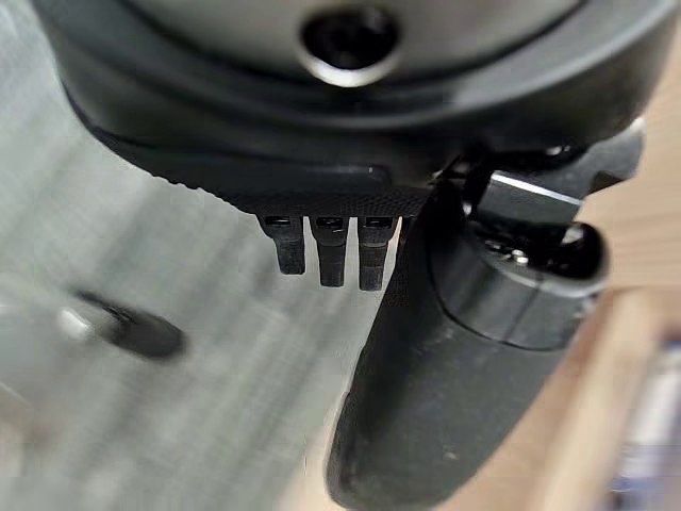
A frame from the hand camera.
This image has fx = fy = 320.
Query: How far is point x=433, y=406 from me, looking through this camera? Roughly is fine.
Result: 73 mm
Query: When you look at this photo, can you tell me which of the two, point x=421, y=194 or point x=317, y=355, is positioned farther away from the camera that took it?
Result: point x=317, y=355
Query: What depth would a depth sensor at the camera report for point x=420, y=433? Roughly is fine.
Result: 78 mm
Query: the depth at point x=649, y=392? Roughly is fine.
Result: 392 mm
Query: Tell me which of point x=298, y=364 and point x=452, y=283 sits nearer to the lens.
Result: point x=452, y=283
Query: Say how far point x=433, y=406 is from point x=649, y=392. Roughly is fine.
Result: 484 mm
